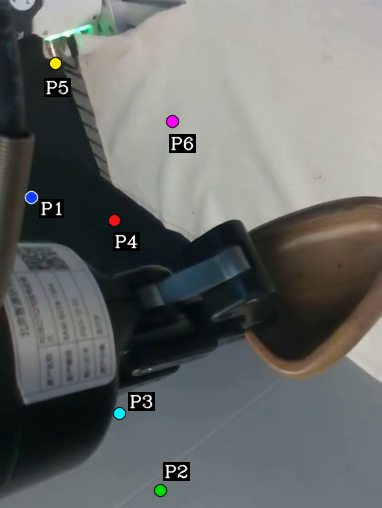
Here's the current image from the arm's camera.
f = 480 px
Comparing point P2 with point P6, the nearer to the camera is point P6.
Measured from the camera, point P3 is 1291mm away.
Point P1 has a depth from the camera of 1248mm.
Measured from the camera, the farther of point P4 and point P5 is point P4.
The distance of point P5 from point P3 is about 871mm.
